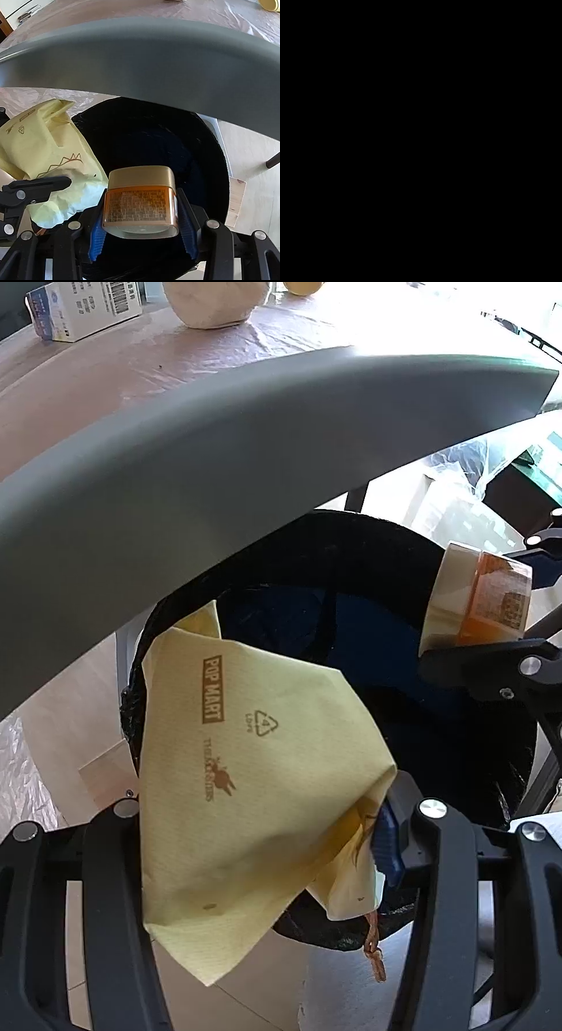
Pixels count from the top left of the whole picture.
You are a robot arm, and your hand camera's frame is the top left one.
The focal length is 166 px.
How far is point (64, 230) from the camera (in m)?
0.066
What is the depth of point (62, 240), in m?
0.060
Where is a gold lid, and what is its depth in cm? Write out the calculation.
Pixel: (141, 177)
Edge pixels: (109, 177), (174, 177)
Size in the image = 174 − 109 = 65 px
True size ≈ 3.9 cm
Distance = focal length × true size ÷ size in the image = 166 × 3.9 ÷ 65 = 10.0 cm
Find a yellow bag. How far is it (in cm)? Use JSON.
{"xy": [44, 145], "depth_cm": 9.7}
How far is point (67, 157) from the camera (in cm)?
11.0
